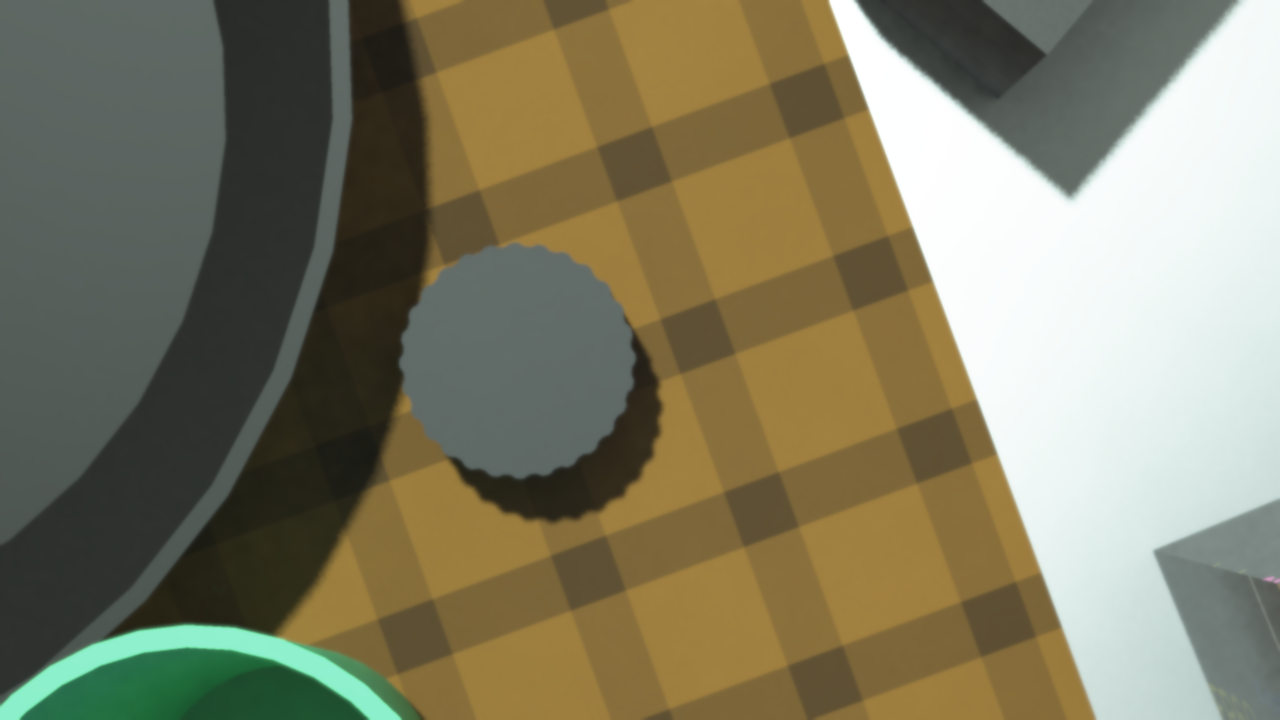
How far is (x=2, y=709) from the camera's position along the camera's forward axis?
33.7 centimetres

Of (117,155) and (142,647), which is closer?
(142,647)

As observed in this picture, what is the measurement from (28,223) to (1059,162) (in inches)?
7.10

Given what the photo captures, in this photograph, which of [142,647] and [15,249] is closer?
[142,647]

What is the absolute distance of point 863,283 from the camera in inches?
16.91

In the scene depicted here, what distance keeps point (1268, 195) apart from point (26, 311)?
0.715 feet

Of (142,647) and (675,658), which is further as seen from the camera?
(675,658)

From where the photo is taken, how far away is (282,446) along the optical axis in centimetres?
42.9

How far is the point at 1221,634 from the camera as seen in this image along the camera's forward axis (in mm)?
398

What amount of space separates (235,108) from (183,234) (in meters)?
0.024

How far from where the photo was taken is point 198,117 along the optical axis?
426 millimetres

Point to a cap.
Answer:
(517, 360)

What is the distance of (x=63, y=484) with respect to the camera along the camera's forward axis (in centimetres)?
42.5

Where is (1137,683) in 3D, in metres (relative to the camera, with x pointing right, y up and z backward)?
(0.087, -0.057, -0.428)

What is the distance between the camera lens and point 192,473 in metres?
0.392

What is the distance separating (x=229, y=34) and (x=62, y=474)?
0.082 meters

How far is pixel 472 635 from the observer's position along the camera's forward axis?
1.405 feet

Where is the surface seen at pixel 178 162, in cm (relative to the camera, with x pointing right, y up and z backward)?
(-8.0, 3.4, -42.6)
